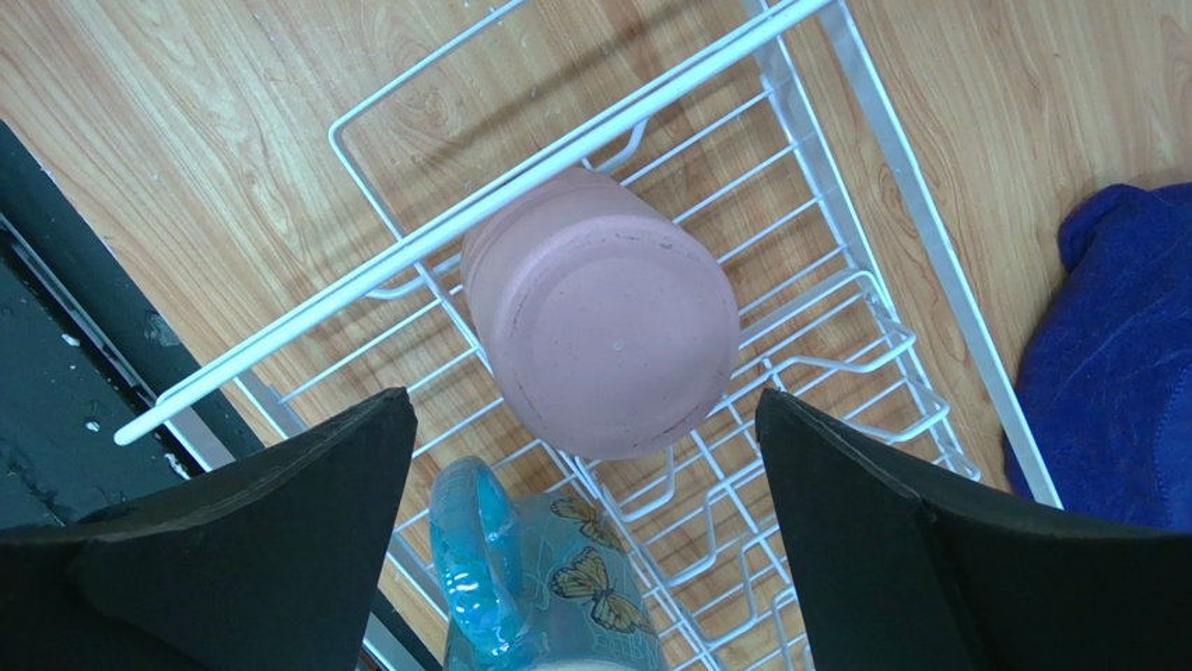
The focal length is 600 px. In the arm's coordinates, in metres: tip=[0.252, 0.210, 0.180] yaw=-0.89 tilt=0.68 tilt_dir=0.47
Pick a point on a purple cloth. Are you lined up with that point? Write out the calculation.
Purple cloth: at (1107, 357)
Where the gripper would land if lowered vertically: (585, 402)
Error right in the image ≈ 0.337 m
Error up in the image ≈ -0.044 m (as if seen from straight overhead; perspective puts the point's pixel above the landing spot)
Image right, in the arm's axes = (cos(yaw), sin(yaw)) = (cos(-0.89), sin(-0.89)) = (0.629, -0.777)
Image up, in the arm's axes = (-sin(yaw), cos(yaw)) = (0.777, 0.629)
Move = error right · image right + error up · image up = 0.337 · (0.629, -0.777) + (-0.044) · (0.777, 0.629) = (0.178, -0.290) m
Target = tip + move = (0.252, 0.210) + (0.178, -0.290) = (0.430, -0.080) m
Distance to move = √(0.178² + (-0.290)²) = 0.340 m
Lined up (within 0.02 m)? 0.340 ≥ 0.02, so no
